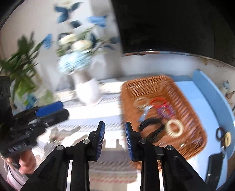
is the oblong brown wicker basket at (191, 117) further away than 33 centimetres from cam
no
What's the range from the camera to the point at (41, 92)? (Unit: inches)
12.8 inches
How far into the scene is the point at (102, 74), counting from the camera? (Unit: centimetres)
43.8 centimetres
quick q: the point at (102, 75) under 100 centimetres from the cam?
yes
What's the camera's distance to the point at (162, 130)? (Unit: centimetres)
17.6 centimetres
